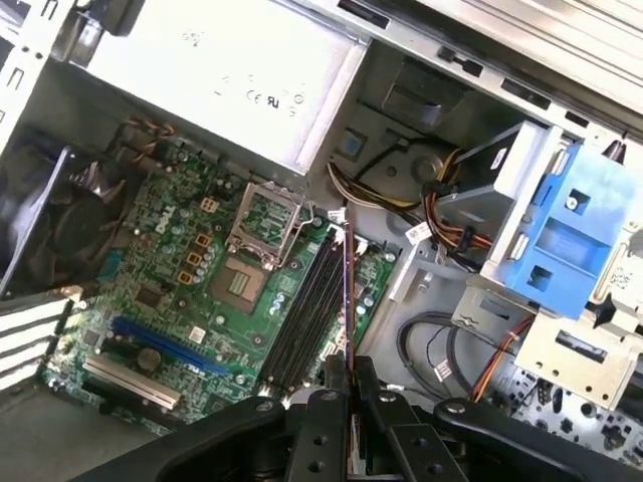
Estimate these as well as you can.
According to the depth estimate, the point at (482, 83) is 0.200 m from the camera.
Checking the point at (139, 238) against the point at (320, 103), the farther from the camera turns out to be the point at (139, 238).
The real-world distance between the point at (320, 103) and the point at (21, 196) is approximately 0.168 m.
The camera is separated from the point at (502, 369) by 0.371 m.
